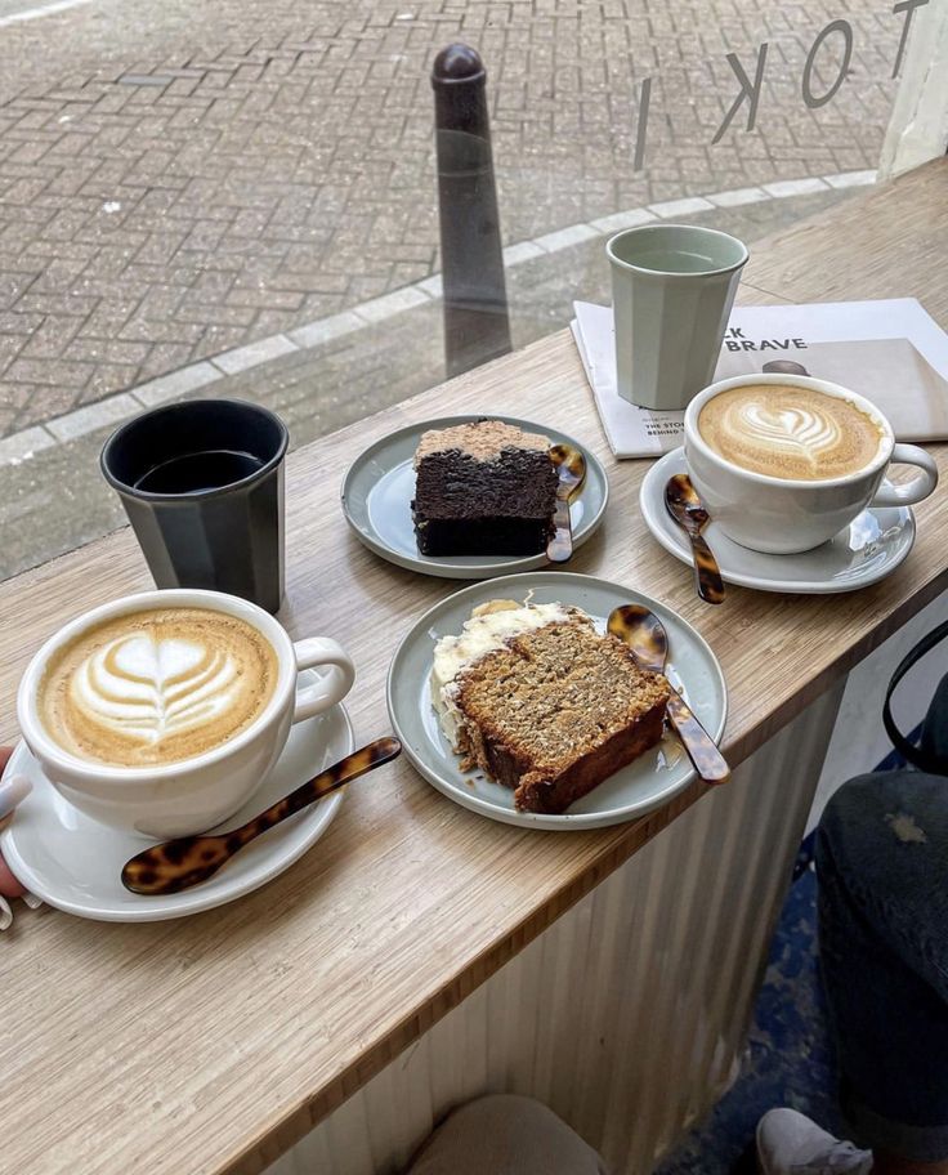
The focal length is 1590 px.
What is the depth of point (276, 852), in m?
0.650
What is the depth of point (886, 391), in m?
0.918
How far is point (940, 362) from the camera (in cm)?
95.2
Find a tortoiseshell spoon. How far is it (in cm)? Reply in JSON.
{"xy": [223, 847], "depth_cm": 64.7}
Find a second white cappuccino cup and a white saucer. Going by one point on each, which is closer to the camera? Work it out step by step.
Second white cappuccino cup: at (202, 772), depth ≈ 61.3 cm
White saucer: at (786, 572), depth ≈ 78.3 cm
Depths: 61.3 < 78.3
Closer to the camera: second white cappuccino cup
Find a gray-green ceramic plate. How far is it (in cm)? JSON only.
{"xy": [609, 792], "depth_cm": 67.7}
